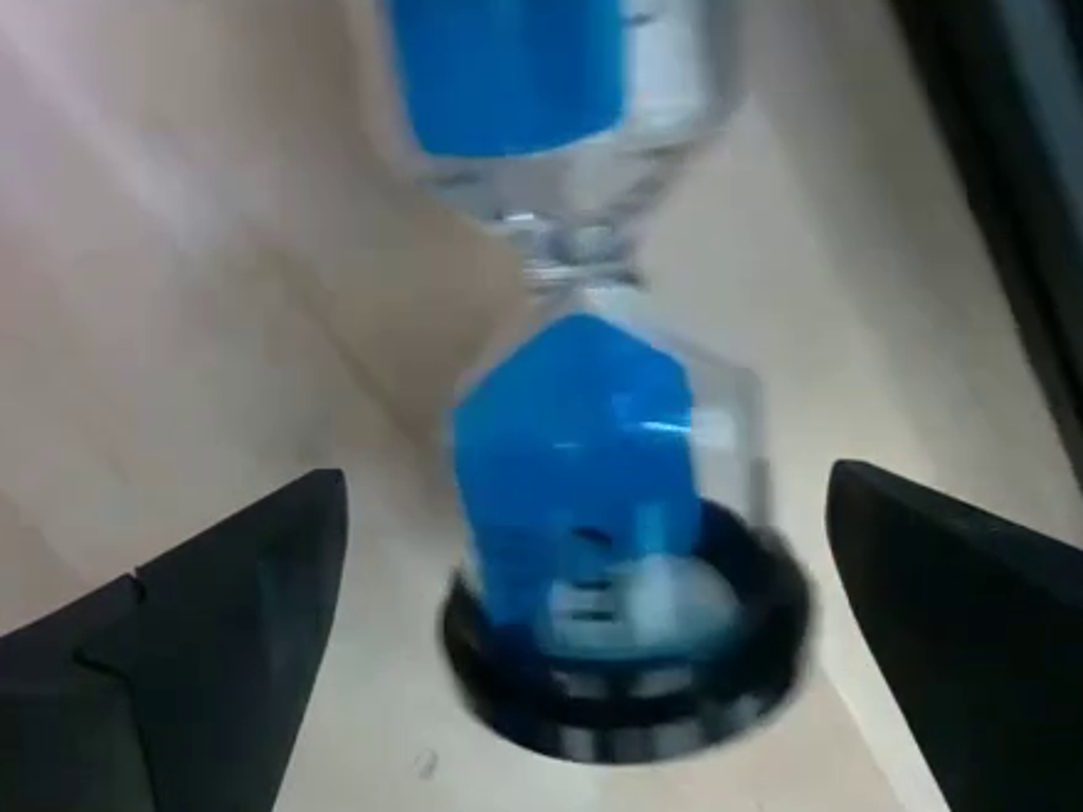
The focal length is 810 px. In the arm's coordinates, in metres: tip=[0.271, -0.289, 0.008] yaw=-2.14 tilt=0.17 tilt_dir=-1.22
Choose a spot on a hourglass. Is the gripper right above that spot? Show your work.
Hourglass: at (578, 489)
Spot straight below the gripper: (606, 506)
Offset right in the picture ≈ -0.008 m
Offset up in the picture ≈ 0.013 m
Picture right, in the arm's axes = (cos(yaw), sin(yaw)) = (cos(-2.14), sin(-2.14)) = (-0.539, -0.842)
Picture up, in the arm's axes = (-sin(yaw), cos(yaw)) = (0.842, -0.539)
Move = offset right × picture right + offset up × picture up = -0.008 × (-0.539, -0.842) + 0.013 × (0.842, -0.539) = (0.015, 0.000) m
New position = tip + move = (0.271, -0.289) + (0.015, 0.000) = (0.286, -0.289) m
Distance to move = √(0.015² + 0.000²) = 0.015 m
Lined up (within 0.02 m)? 0.015 < 0.02, so yes
